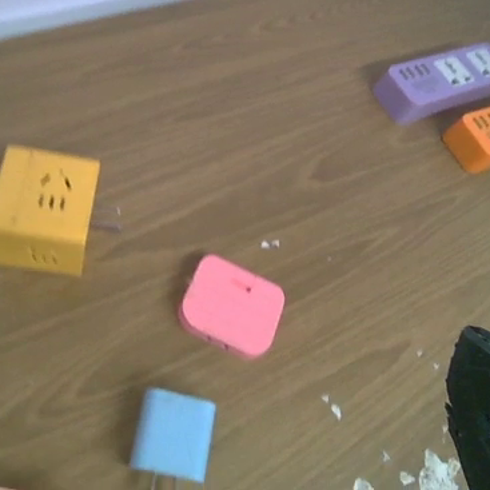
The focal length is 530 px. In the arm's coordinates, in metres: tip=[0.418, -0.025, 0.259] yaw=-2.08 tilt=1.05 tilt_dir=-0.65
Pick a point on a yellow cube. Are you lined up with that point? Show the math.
Yellow cube: at (42, 203)
Spot straight below the gripper: (97, 474)
Gap right in the image ≈ -0.051 m
Gap up in the image ≈ 0.138 m
Image right, in the arm's axes = (cos(yaw), sin(yaw)) = (cos(-2.08), sin(-2.08)) = (-0.487, -0.873)
Image up, in the arm's axes = (-sin(yaw), cos(yaw)) = (0.873, -0.487)
Move = gap right · image right + gap up · image up = -0.051 · (-0.487, -0.873) + 0.138 · (0.873, -0.487) = (0.145, -0.023) m
Target = tip + move = (0.418, -0.025) + (0.145, -0.023) = (0.563, -0.048) m
Length of the move = √(0.145² + (-0.023)²) = 0.147 m
Lined up (within 0.02 m)? 0.147 ≥ 0.02, so no
